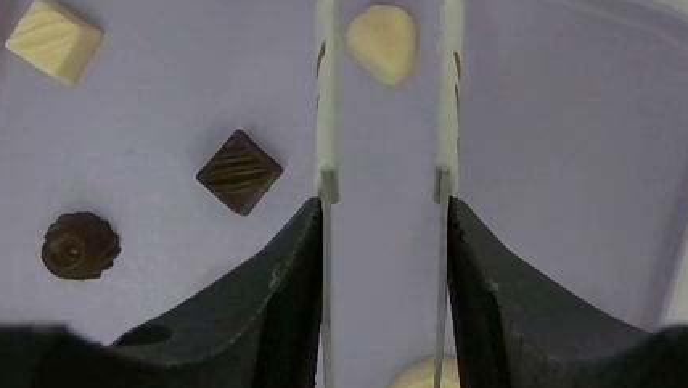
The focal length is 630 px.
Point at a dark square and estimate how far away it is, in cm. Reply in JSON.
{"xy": [238, 173], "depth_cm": 25.5}
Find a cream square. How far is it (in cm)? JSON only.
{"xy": [53, 41], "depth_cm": 25.0}
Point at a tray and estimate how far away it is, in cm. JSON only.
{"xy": [605, 161], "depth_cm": 27.9}
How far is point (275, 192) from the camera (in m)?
0.270
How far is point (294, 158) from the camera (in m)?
0.270
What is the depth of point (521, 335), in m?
0.073
